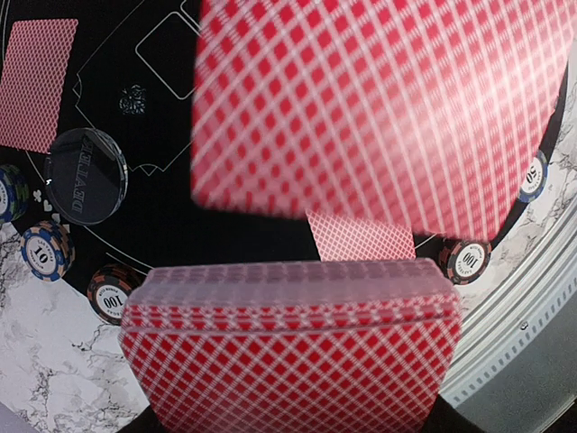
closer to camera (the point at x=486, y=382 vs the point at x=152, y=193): the point at x=152, y=193
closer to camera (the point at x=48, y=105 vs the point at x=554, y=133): the point at x=48, y=105
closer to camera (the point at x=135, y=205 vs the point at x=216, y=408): the point at x=216, y=408
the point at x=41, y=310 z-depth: 18.8 cm
